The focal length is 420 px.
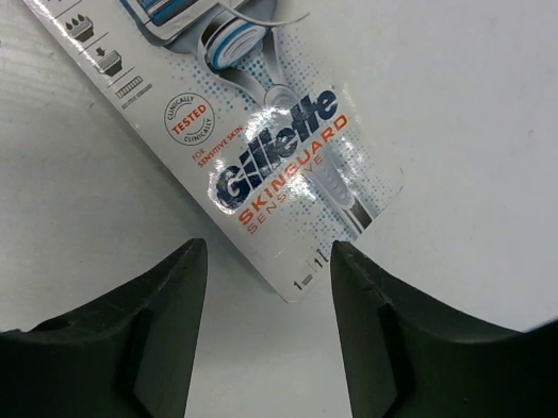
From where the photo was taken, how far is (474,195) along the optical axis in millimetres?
335

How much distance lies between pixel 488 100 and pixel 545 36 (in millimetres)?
89

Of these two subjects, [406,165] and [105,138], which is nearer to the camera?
[105,138]

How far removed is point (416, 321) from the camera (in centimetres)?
7.5

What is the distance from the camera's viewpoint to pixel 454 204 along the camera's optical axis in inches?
12.75

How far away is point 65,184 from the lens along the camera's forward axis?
0.185m

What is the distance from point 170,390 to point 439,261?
27.0 centimetres

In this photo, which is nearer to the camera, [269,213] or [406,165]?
[269,213]

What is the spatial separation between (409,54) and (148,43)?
0.176 metres

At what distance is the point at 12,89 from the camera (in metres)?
0.168

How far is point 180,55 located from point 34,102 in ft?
0.213

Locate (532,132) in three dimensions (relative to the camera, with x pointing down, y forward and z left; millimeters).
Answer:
(-66, 360, -219)

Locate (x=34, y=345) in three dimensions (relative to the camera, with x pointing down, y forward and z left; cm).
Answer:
(1.5, 4.5, 2.6)

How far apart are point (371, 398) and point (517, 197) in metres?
0.336

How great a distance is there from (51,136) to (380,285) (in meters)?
0.154

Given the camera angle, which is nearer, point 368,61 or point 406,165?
point 368,61

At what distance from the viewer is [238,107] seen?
198mm

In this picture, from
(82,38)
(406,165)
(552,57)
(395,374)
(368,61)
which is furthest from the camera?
(552,57)

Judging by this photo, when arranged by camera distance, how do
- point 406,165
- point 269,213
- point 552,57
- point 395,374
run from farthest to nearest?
1. point 552,57
2. point 406,165
3. point 269,213
4. point 395,374

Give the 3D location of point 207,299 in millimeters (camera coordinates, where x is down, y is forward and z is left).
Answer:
(49, 232, 40)

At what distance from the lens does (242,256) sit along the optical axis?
0.238m

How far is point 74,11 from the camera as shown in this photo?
0.160 m

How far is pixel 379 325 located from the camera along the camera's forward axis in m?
0.082
